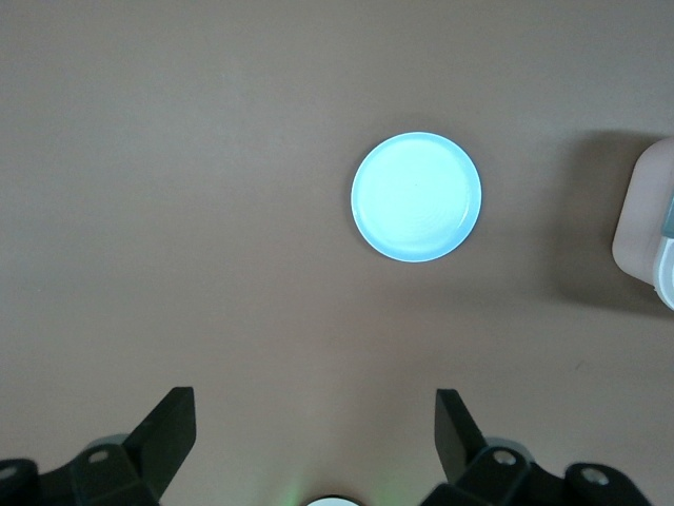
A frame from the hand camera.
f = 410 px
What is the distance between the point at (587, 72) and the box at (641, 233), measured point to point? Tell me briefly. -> My estimate is 231 mm.
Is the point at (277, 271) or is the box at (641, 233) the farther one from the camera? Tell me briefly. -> I'd go with the point at (277, 271).
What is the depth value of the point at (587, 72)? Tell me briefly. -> Around 554 mm.
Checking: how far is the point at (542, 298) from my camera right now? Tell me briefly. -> Estimated at 620 mm.
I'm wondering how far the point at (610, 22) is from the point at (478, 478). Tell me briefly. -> Just about 662 mm.
